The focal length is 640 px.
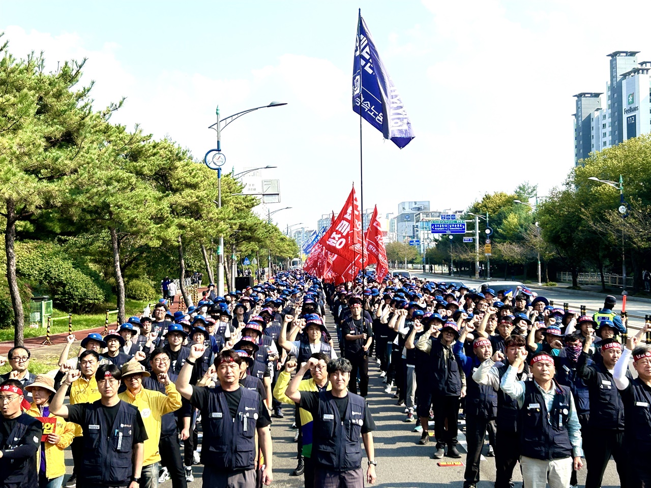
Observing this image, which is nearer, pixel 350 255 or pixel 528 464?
pixel 528 464

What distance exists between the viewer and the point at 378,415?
10.4 meters

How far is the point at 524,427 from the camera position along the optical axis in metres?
5.43

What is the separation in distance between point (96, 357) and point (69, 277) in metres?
21.7

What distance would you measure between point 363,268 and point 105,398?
9.58 m

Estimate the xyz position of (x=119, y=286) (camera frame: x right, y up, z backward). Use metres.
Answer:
(-6.78, -1.42, -20.98)

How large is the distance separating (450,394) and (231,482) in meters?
3.71

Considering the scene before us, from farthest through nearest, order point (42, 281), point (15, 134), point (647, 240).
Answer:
point (647, 240) > point (42, 281) > point (15, 134)

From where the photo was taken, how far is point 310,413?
18.1 feet

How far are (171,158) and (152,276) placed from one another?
1433 cm

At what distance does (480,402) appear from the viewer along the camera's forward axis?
6922 mm

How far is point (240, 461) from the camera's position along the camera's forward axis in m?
5.01

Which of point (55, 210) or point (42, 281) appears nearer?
point (55, 210)

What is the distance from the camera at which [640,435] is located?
209 inches

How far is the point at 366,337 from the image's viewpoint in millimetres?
10328

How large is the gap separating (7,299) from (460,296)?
15.2 m

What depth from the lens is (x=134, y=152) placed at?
21.4m

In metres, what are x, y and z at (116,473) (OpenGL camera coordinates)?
(-1.62, -1.77, -4.93)

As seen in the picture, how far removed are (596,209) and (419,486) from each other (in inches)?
1659

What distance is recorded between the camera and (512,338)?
6.02m

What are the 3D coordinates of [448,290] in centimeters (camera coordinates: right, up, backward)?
(340, -129, -1764)

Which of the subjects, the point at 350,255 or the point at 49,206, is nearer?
the point at 49,206

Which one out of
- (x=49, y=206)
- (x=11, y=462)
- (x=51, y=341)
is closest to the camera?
(x=11, y=462)
